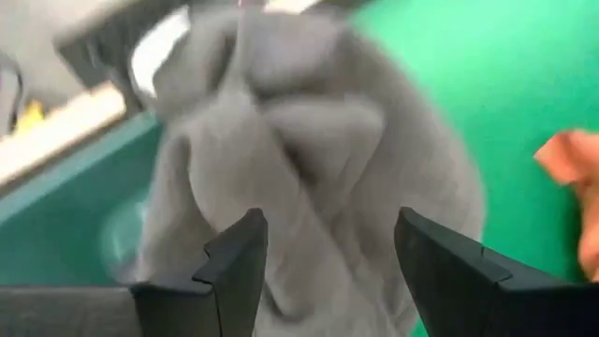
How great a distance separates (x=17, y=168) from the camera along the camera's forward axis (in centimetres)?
24.8

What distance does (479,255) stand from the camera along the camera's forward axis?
0.069 meters

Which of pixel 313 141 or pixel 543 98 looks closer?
pixel 313 141

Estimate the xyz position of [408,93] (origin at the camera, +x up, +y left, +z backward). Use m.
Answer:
(0.044, -0.060, -0.169)

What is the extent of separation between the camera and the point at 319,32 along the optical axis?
0.529 feet

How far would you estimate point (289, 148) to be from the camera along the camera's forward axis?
0.150 m

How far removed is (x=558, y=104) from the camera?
32.3 centimetres

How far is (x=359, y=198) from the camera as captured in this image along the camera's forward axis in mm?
173

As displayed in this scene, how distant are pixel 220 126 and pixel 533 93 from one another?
1.117ft

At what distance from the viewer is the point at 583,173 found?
0.312 metres

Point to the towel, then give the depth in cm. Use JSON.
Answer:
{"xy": [309, 159], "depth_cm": 15.3}

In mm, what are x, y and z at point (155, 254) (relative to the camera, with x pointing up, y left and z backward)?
(-43, 77, -158)

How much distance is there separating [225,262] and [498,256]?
62 mm

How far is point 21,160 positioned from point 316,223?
262 millimetres

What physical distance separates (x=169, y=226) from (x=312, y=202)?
2.95 inches

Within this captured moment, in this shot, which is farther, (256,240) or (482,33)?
(482,33)

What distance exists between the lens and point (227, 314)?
0.214 ft

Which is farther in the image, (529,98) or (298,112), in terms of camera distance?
(529,98)
